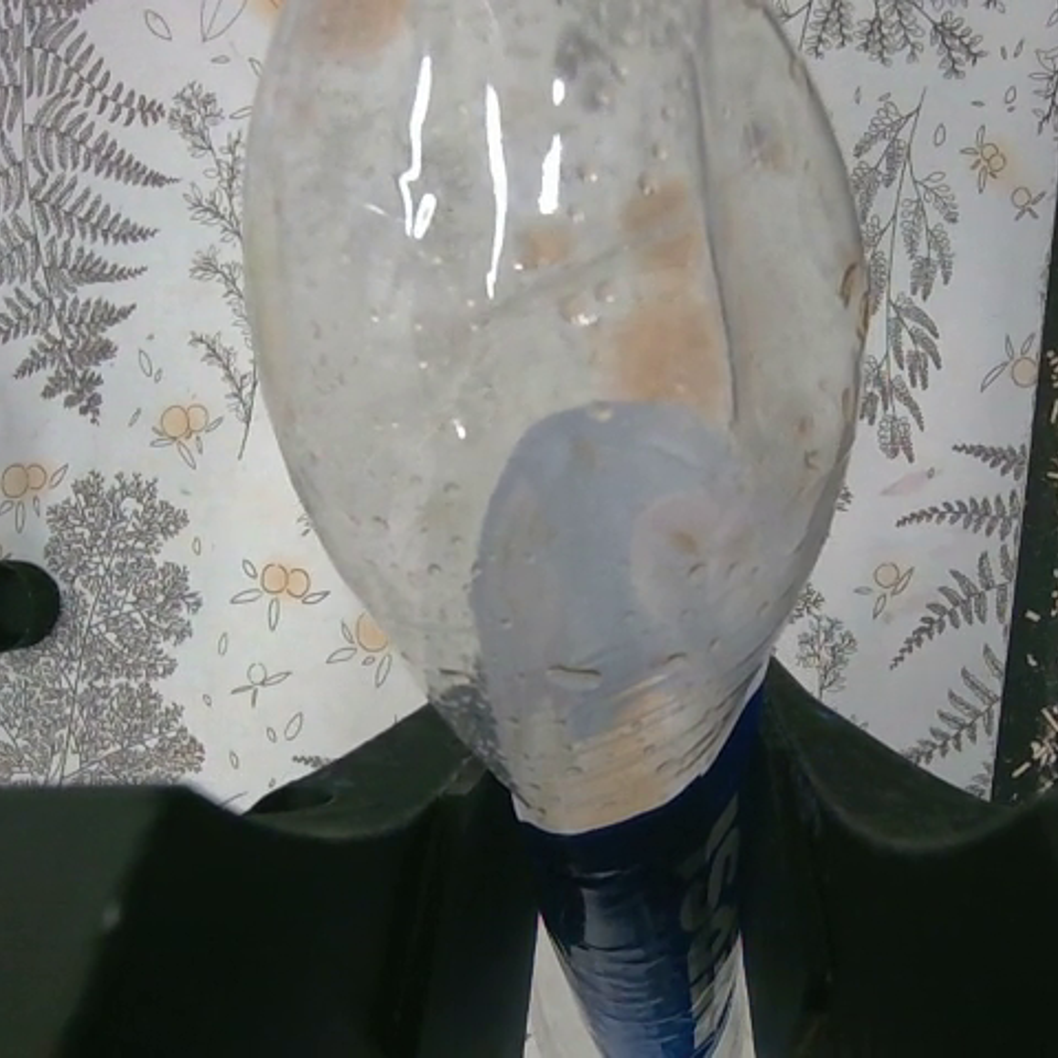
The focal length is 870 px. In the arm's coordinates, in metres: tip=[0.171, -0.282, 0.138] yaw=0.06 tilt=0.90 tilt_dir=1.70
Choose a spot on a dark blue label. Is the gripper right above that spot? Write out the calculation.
Dark blue label: at (638, 893)
Where the gripper would land: (640, 641)
Gap right in the image ≈ 0.006 m
Gap up in the image ≈ -0.021 m
Image right, in the arm's axes = (cos(yaw), sin(yaw)) = (cos(0.06), sin(0.06)) = (0.998, 0.060)
Image up, in the arm's axes = (-sin(yaw), cos(yaw)) = (-0.060, 0.998)
Move = gap right · image right + gap up · image up = 0.006 · (0.998, 0.060) + (-0.021) · (-0.060, 0.998) = (0.007, -0.021) m
New position = tip + move = (0.171, -0.282) + (0.007, -0.021) = (0.178, -0.303) m
Length of the move = √(0.007² + (-0.021)²) = 0.022 m
Lined up (within 0.02 m)? 0.022 ≥ 0.02, so no
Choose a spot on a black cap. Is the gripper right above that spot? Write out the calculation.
Black cap: at (12, 605)
Where the gripper would land: (640, 641)
Gap right in the image ≈ -0.218 m
Gap up in the image ≈ -0.004 m
Image right, in the arm's axes = (cos(yaw), sin(yaw)) = (cos(0.06), sin(0.06)) = (0.998, 0.060)
Image up, in the arm's axes = (-sin(yaw), cos(yaw)) = (-0.060, 0.998)
Move = gap right · image right + gap up · image up = -0.218 · (0.998, 0.060) + (-0.004) · (-0.060, 0.998) = (-0.217, -0.017) m
New position = tip + move = (0.171, -0.282) + (-0.217, -0.017) = (-0.046, -0.299) m
Length of the move = √((-0.217)² + (-0.017)²) = 0.218 m
Lined up (within 0.02 m)? 0.218 ≥ 0.02, so no
